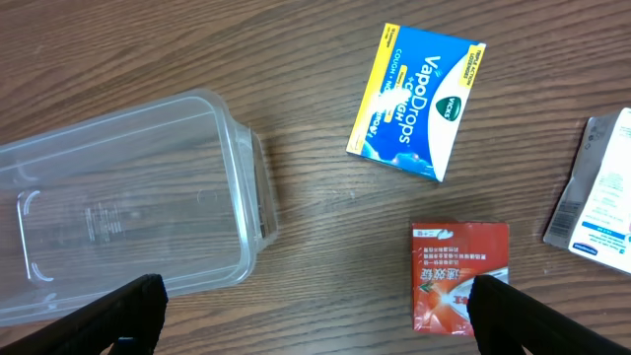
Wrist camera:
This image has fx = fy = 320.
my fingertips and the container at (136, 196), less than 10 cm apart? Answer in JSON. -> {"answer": false}
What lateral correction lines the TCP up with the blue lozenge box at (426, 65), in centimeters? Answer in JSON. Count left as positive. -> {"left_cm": -9.0}
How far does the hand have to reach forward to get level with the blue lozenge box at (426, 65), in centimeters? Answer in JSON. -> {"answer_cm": 19.8}
